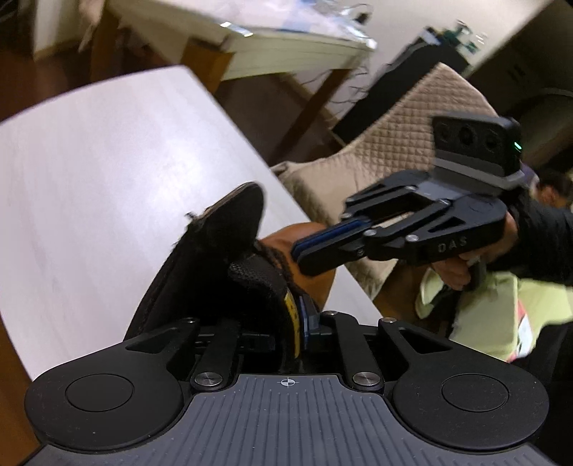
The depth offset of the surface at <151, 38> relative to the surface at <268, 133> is -40.8 inches.
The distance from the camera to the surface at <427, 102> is 32.8 inches.
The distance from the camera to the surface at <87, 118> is 10.4 inches.
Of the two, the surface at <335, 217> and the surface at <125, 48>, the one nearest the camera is the surface at <335, 217>.
